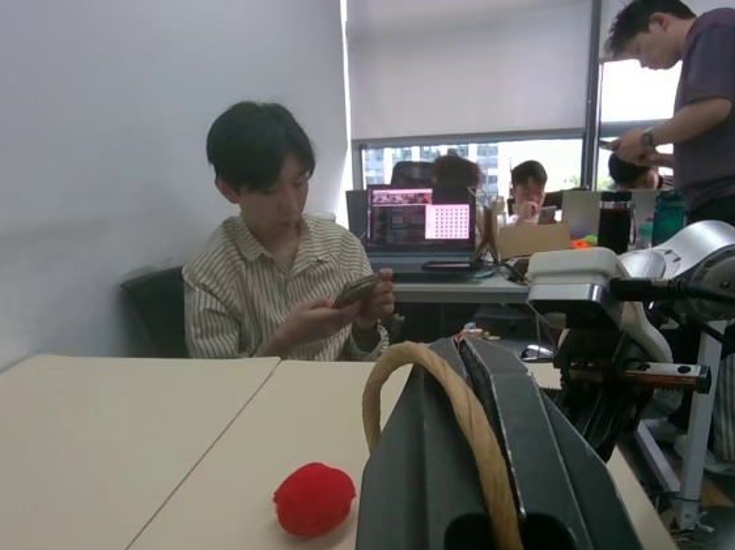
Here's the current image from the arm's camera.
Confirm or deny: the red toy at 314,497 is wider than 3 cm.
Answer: yep
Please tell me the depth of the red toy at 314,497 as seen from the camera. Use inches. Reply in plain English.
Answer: From where the picture was taken, the red toy at 314,497 is about 16.3 in away.
